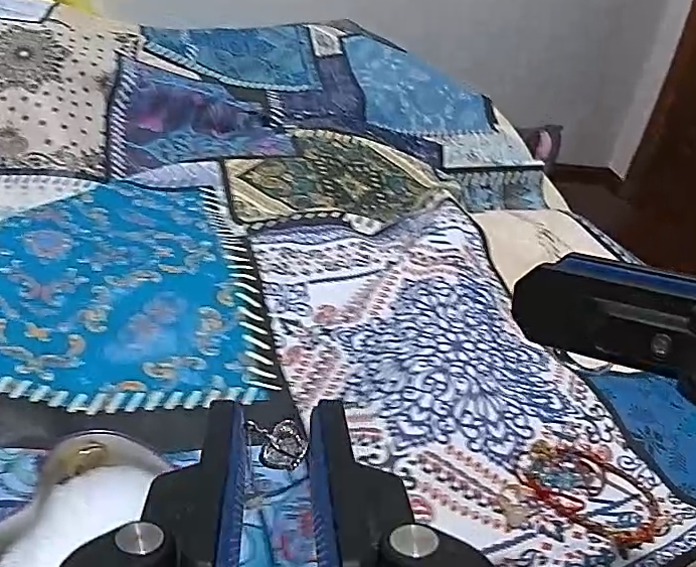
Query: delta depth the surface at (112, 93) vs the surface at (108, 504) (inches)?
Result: With the surface at (108, 504) set to zero depth, the surface at (112, 93) sits at 15.6 in.
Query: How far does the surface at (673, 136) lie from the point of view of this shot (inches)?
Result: The surface at (673, 136) has a depth from the camera of 79.1 in.
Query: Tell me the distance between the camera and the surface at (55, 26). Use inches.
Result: The surface at (55, 26) sits 23.8 in from the camera.
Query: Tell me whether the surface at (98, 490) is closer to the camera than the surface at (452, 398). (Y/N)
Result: Y
